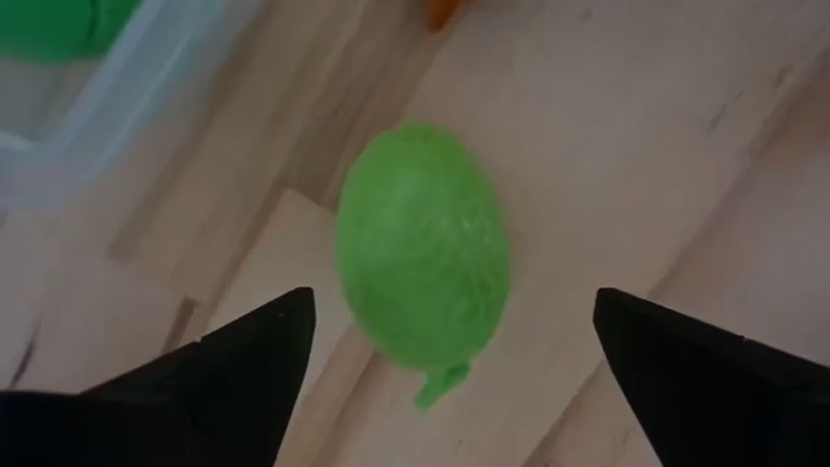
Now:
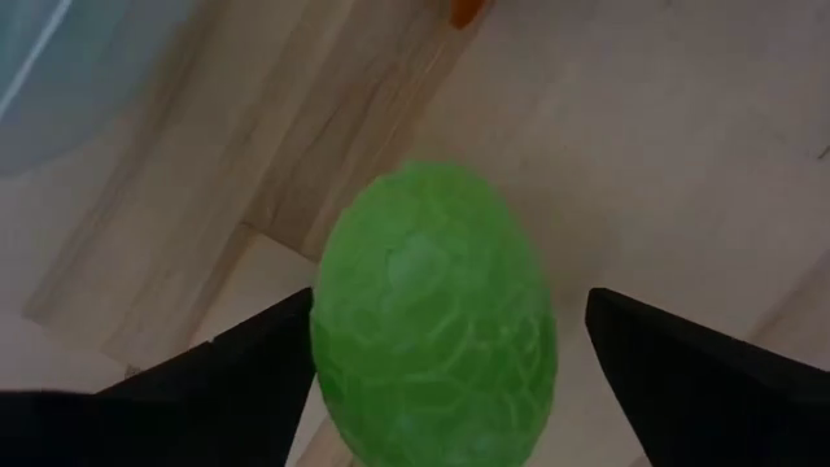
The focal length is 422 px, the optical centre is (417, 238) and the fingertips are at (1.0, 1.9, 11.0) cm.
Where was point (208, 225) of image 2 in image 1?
[251, 182]
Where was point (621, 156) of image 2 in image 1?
[559, 129]
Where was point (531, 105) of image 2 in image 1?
[491, 90]
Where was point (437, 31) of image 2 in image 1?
[420, 36]
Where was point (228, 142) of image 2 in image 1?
[268, 118]
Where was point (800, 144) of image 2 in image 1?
[697, 121]
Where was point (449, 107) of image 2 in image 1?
[430, 91]
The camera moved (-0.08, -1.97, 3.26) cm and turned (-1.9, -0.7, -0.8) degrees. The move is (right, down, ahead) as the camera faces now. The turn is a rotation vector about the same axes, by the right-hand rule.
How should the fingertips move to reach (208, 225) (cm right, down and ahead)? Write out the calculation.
Match in image 1: (251, 182)
Lens distortion: small
Without the rotation = (251, 182) rotated by (1.9, 0.7, 0.8) degrees = (257, 166)
Parallax in y = 166 - 225 = -59 px
Pixels from centre = 166 - 238 = -72 px
Depth = (focal length · move down - pixels from centre · move ahead) / parallax = (422 · (-1.97) - (-72) · 3.26) / (-59) = (-831.34 - (-234.72)) / (-59) = -596.62 / (-59) = 10.1 cm
Right of the camera = (x - centre x) · depth / focal length = (208 - 417) · 10.1 / 422 = -5.0 cm
Down from the camera = (y - centre y) · depth / focal length = (225 - 238) · 10.1 / 422 = -0.3 cm
From the fingertips = (right, down, depth) - fingertips = (-5.0, -0.3, 10.1) - (1.0, 1.9, 11.0) = (-6.0, -2.2, -0.9) cm
Would closing now pinch that exact spot? no
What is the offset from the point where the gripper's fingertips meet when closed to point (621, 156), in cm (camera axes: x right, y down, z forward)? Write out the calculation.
Match in image 1: (559, 129)
Lens distortion: small
Without the rotation = (559, 129) rotated by (1.9, 0.7, 0.8) degrees = (568, 116)
Parallax in x = 568 - 621 = -53 px
Pixels from centre = 568 - 417 = 151 px
Depth = (focal length · move right - pixels from centre · move ahead) / parallax = (422 · (-0.08) - 151 · 3.26) / (-53) = (-33.76 - 492.26) / (-53) = -526.02 / (-53) = 9.9 cm
Right of the camera = (x - centre x) · depth / focal length = (621 - 417) · 9.9 / 422 = 4.8 cm
Down from the camera = (y - centre y) · depth / focal length = (156 - 238) · 9.9 / 422 = -1.9 cm
From the fingertips = (right, down, depth) - fingertips = (4.8, -1.9, 9.9) - (1.0, 1.9, 11.0) = (3.8, -3.8, -1.1) cm
Would closing now pinch that exact spot? no
